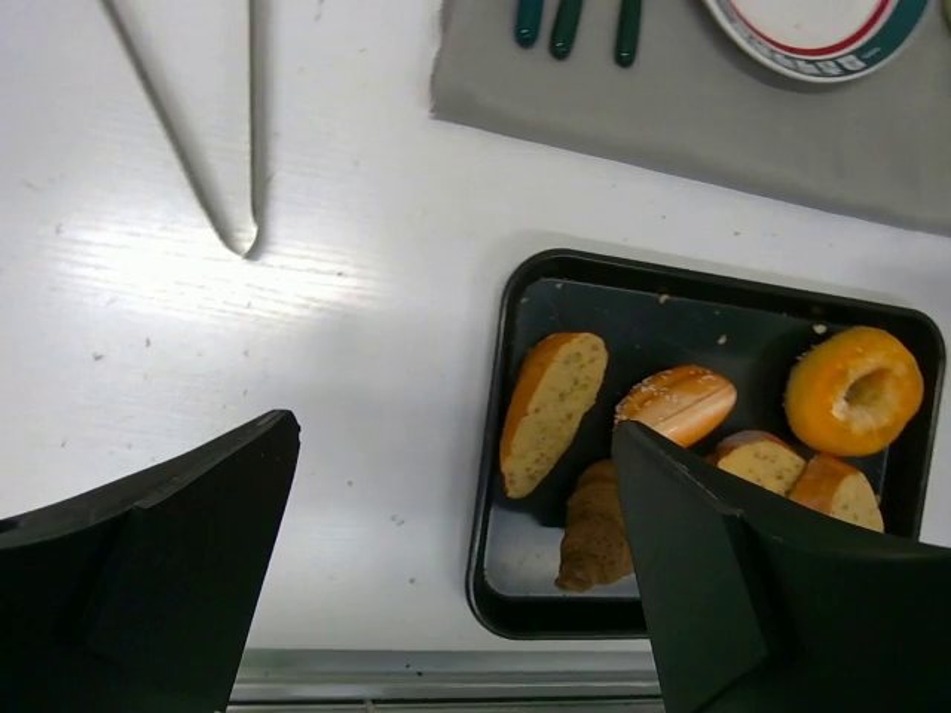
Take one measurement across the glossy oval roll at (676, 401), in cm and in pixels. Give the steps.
Real size ~ 5.7 cm
Edges: (634, 386), (725, 418)
Size in the image = sqrt((725 - 634)**2 + (418 - 386)**2) = 96 px
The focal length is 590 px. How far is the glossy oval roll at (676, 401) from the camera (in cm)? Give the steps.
Distance from the camera = focal length * real size / size in the image = 590 * 5.7 / 96 = 35.0 cm
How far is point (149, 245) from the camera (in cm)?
31.1
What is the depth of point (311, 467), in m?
0.340
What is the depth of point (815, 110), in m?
0.395
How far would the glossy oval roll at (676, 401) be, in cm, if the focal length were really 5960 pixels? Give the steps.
Distance from the camera = focal length * real size / size in the image = 5960 * 5.7 / 96 = 353.9 cm
